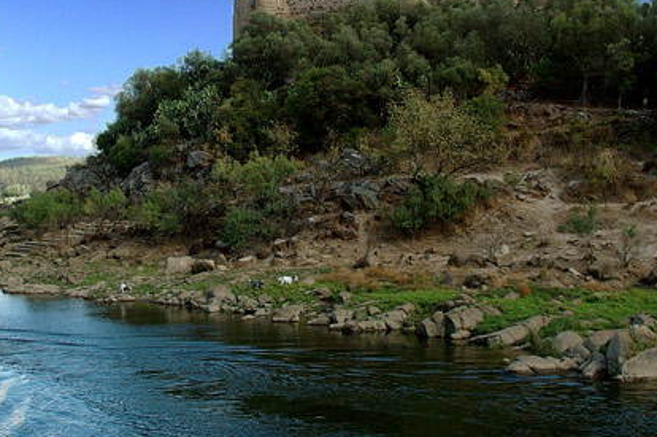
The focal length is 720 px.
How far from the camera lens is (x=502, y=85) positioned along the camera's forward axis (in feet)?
116

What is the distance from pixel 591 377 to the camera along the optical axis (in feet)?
48.5

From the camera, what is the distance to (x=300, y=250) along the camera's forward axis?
28229 millimetres

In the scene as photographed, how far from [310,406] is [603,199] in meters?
17.6

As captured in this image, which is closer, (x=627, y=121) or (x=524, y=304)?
(x=524, y=304)

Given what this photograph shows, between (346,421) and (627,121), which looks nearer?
(346,421)

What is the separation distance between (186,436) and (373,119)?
26762 millimetres

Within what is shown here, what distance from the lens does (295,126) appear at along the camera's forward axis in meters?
38.5

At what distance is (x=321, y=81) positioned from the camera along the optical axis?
37.2 metres

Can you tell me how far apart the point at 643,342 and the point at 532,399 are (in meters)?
3.33

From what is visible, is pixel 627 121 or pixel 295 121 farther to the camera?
pixel 295 121

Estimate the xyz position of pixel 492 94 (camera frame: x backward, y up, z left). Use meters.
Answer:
(-35.07, 5.91, -7.66)

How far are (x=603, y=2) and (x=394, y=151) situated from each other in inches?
646

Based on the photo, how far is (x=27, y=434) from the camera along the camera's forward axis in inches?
470

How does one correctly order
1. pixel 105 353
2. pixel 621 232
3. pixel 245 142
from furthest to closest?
pixel 245 142 > pixel 621 232 > pixel 105 353

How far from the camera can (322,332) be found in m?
19.5

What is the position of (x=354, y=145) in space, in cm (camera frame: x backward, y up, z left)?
(-3556, 360, -121)

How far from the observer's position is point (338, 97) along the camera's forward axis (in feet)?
121

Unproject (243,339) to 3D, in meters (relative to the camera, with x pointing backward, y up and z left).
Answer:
(-18.71, -3.07, 2.22)

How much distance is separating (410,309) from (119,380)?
8128 millimetres

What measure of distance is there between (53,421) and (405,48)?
30.1m

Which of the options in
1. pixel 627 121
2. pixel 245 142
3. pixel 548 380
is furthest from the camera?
pixel 245 142

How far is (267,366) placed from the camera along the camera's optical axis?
1595 centimetres
